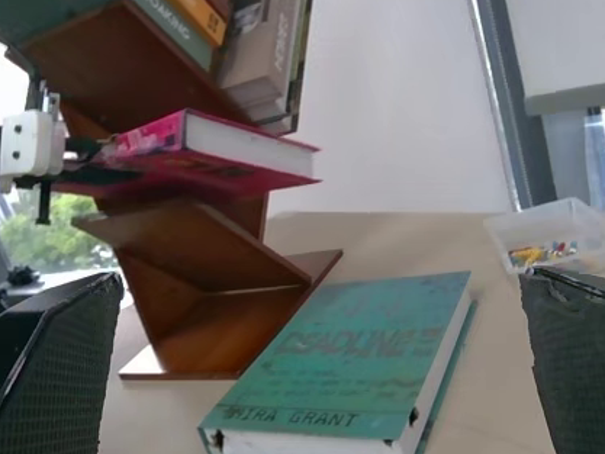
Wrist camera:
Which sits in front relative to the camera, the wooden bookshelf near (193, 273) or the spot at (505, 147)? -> The wooden bookshelf near (193, 273).
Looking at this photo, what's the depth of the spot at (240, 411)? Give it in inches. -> 16.8 inches.
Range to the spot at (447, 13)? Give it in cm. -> 89.4 centimeters.
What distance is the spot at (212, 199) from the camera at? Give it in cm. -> 56.2 centimeters.
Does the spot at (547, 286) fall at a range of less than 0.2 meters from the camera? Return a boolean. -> True
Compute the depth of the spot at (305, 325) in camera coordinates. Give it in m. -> 0.537 meters.
